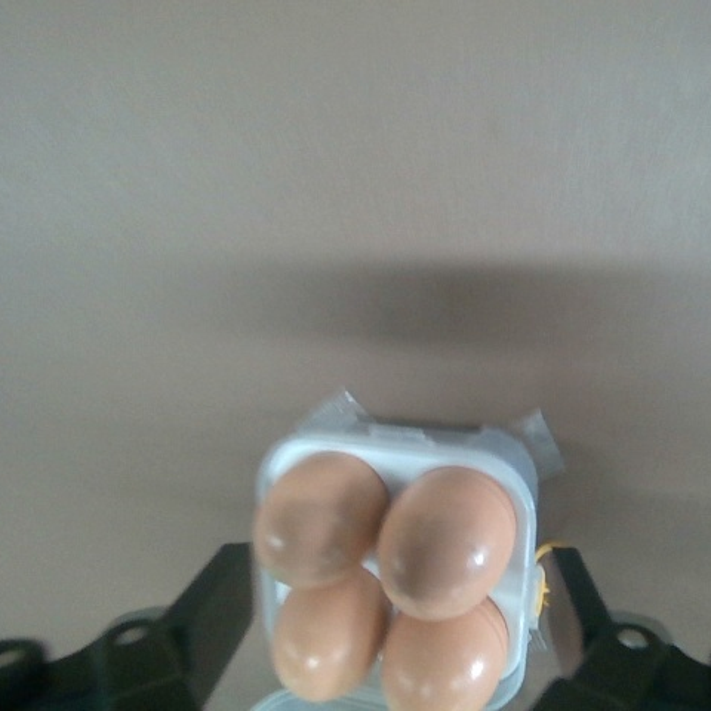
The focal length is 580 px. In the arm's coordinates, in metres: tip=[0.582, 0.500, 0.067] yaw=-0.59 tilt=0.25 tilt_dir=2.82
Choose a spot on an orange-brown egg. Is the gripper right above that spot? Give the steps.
Orange-brown egg: at (445, 665)
Going straight down, the gripper lands at: (407, 562)
Gap right in the picture ≈ 0.007 m
Gap up in the picture ≈ -0.043 m
Picture right, in the arm's axes = (cos(yaw), sin(yaw)) = (cos(-0.59), sin(-0.59)) = (0.831, -0.556)
Picture up, in the arm's axes = (-sin(yaw), cos(yaw)) = (0.556, 0.831)
Move = gap right · picture right + gap up · picture up = 0.007 · (0.831, -0.556) + (-0.043) · (0.556, 0.831) = (-0.018, -0.040) m
Target = tip + move = (0.582, 0.500) + (-0.018, -0.040) = (0.564, 0.460) m
Distance to move = √((-0.018)² + (-0.040)²) = 0.044 m
Lined up (within 0.02 m)? 0.044 ≥ 0.02, so no
